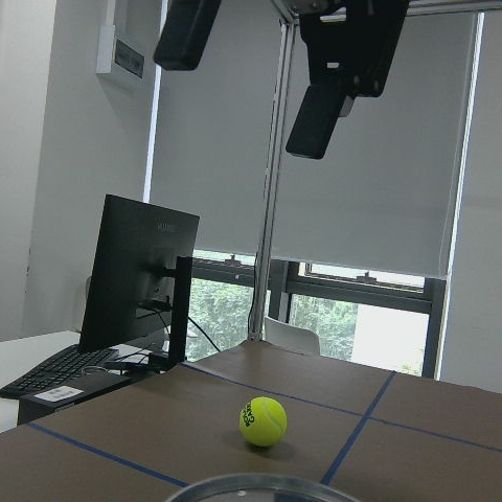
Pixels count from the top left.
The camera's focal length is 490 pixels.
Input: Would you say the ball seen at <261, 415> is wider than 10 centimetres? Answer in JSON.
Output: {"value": false}
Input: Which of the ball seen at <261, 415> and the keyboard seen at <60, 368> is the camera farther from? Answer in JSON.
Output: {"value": "keyboard"}
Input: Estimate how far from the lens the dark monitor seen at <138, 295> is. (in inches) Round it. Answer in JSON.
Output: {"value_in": 43}
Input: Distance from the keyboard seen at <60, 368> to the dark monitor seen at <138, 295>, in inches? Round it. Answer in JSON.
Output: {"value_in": 12}
